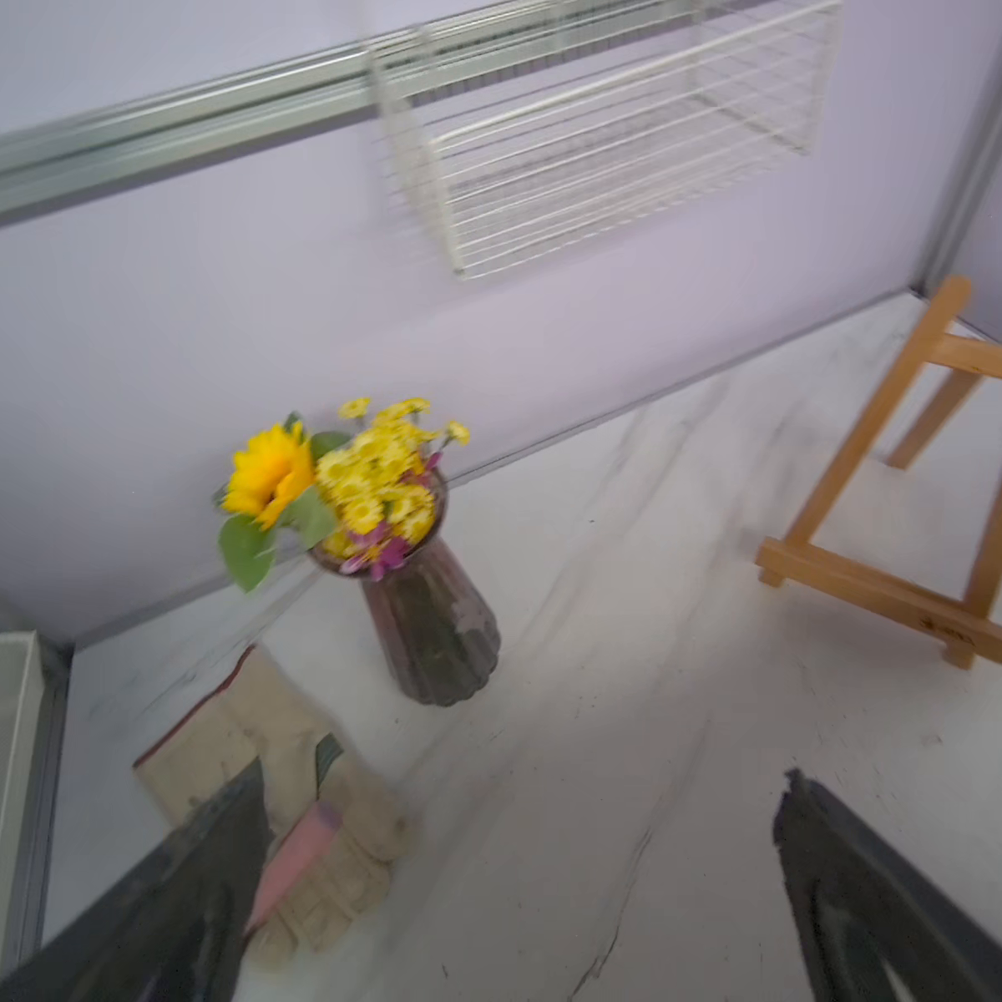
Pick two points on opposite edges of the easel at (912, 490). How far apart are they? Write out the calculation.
True size ≈ 24.5 cm
Opposite edges: (883, 615), (964, 278)
Size in pixels = sqrt((964 - 883)^2 + (615 - 278)^2) = 347 px
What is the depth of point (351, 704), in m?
0.519
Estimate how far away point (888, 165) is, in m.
0.661
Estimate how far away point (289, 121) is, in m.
0.380
